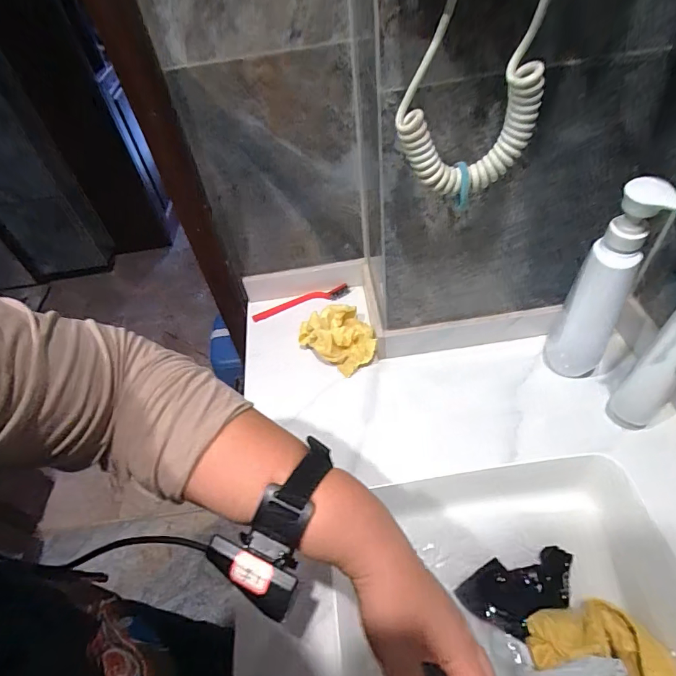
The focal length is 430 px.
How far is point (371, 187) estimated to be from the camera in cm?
61.5

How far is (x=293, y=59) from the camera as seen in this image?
48.9 centimetres

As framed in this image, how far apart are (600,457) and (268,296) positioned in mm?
524

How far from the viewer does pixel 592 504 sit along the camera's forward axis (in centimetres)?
50.3

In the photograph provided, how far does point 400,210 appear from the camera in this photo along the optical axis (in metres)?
0.463

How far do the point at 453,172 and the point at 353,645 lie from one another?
1.508 feet

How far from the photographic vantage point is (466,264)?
1.746 ft

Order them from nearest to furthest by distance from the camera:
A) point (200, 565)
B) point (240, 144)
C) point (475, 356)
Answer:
point (240, 144)
point (475, 356)
point (200, 565)

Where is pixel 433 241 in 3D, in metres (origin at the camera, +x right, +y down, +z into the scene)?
(0.109, -0.111, 0.499)

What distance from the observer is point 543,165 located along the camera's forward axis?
447mm

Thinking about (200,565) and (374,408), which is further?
(200,565)

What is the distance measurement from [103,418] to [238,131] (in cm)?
38.5

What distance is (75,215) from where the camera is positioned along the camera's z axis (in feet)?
6.008

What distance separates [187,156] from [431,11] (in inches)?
13.25

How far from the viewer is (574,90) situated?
38.8 centimetres

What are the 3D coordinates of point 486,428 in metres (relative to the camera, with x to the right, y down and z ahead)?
(0.187, 0.113, 0.546)

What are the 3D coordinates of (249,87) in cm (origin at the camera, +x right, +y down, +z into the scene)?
(-10.2, -28.7, 49.8)

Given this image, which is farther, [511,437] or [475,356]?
[475,356]

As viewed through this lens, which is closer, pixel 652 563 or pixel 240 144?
pixel 652 563

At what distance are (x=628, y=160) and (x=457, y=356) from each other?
301 millimetres

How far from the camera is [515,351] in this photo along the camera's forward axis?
23.97 inches

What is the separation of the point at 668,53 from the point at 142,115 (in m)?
0.545

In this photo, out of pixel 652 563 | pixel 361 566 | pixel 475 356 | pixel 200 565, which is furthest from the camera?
pixel 200 565
